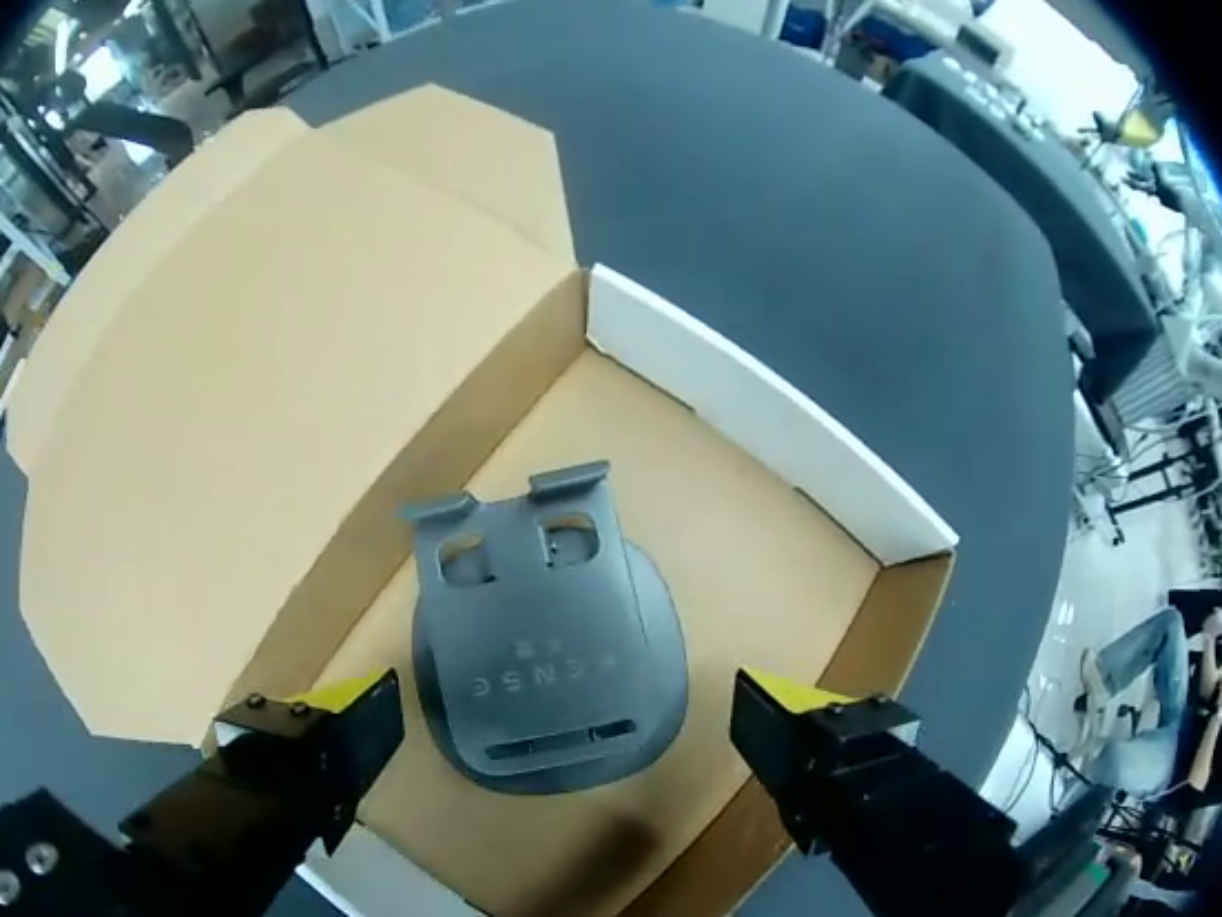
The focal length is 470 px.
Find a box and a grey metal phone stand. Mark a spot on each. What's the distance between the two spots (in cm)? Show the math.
Box: at (375, 306), depth ≈ 11.6 cm
Grey metal phone stand: at (547, 632), depth ≈ 12.4 cm
Offset across the image ≈ 10.4 cm
Depth offset = 12.4 - 11.6 = 0.8 cm
Total distance = sqrt(offset across the image^2 + depth offset^2) = sqrt(10.4^2 + 0.8^2) = 10.4 cm
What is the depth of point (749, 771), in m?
0.132
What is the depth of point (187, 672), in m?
0.099
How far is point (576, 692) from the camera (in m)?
0.121
